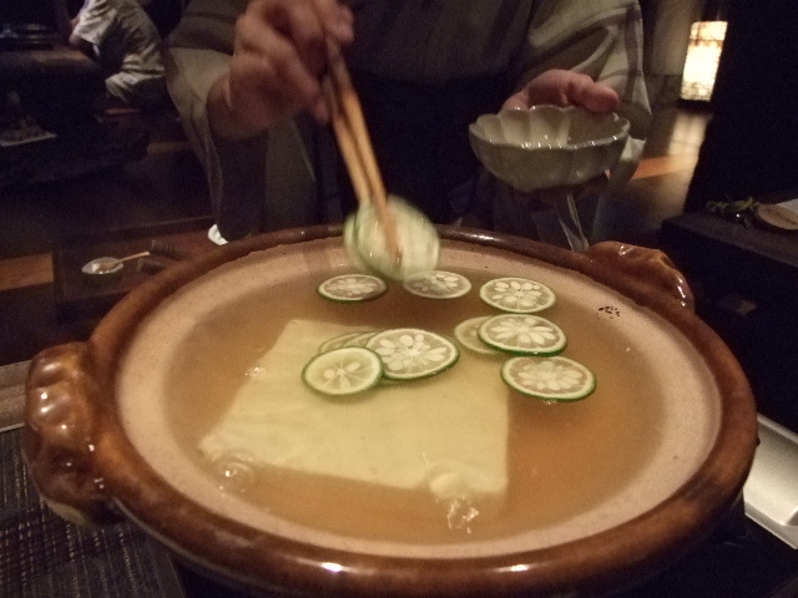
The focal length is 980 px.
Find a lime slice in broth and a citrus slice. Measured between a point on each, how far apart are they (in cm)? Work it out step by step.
Lime slice in broth: pixel (413, 353), depth ≈ 50.8 cm
Citrus slice: pixel (549, 378), depth ≈ 49.3 cm
Gap across the image ≈ 6.9 cm
Depth gap = 50.8 - 49.3 = 1.5 cm
Total distance = sqrt(gap across the image^2 + depth gap^2) = sqrt(6.9^2 + 1.5^2) = 7.1 cm
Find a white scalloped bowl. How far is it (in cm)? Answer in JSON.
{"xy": [548, 145], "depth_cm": 63.4}
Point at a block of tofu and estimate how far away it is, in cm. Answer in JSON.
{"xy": [372, 422], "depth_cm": 46.6}
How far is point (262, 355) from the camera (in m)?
0.517
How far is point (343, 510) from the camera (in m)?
0.417
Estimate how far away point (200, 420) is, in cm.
46.3
